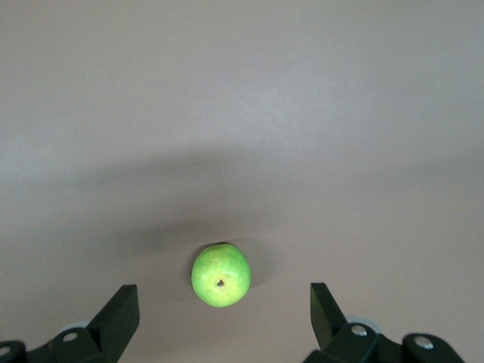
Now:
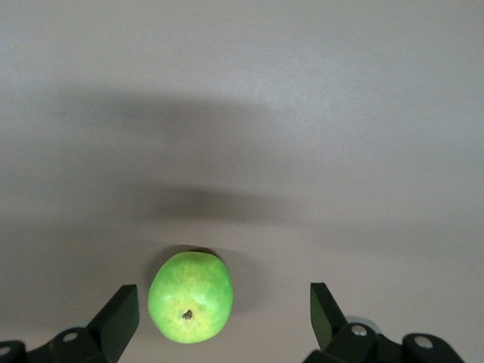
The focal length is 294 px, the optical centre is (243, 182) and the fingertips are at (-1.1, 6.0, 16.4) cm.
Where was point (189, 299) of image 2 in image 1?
[217, 272]
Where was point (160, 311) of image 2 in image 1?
[202, 286]
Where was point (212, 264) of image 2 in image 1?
[227, 248]
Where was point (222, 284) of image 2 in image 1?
[238, 258]
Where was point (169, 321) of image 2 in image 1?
[209, 290]
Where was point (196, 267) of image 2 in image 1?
[216, 251]
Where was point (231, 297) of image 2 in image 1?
[247, 265]
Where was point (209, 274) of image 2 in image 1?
[227, 253]
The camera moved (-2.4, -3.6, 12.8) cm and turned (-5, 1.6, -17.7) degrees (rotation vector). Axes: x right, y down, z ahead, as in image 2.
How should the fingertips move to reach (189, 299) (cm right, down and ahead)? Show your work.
In image 1: (217, 272)
Lens distortion: small
Without the rotation = (217, 272) rotated by (5, -1.6, 17.7) degrees = (188, 232)
Disparity in y = 232 - 299 = -67 px
Pixels from centre = 232 - 182 = 50 px
Depth = (focal length · move down - pixels from centre · move ahead) / disparity = (294 · (-3.6) - 50 · 12.8) / (-67) = (-1058.4 - 640) / (-67) = -1698.4 / (-67) = 25.3 cm
Right of the camera ≈ -4.8 cm
Down from the camera ≈ 10.2 cm
From the fingertips = (right, down, depth) - fingertips = (-4.8, 10.2, 25.3) - (-1.1, 6.0, 16.4) = (-3.7, 4.2, 8.9) cm
Between the fingers? no
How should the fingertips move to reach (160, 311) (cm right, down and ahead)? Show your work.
In image 1: (202, 286)
Lens distortion: small
Without the rotation = (202, 286) rotated by (5, -1.6, 17.7) degrees = (170, 241)
Disparity in y = 241 - 311 = -70 px
Pixels from centre = 241 - 182 = 59 px
Depth = (focal length · move down - pixels from centre · move ahead) / disparity = (294 · (-3.6) - 59 · 12.8) / (-70) = (-1058.4 - 755.2) / (-70) = -1813.6 / (-70) = 25.9 cm
Right of the camera ≈ -7.4 cm
Down from the camera ≈ 11.6 cm
From the fingertips = (right, down, depth) - fingertips = (-7.4, 11.6, 25.9) - (-1.1, 6.0, 16.4) = (-6.3, 5.6, 9.5) cm
Between the fingers? no
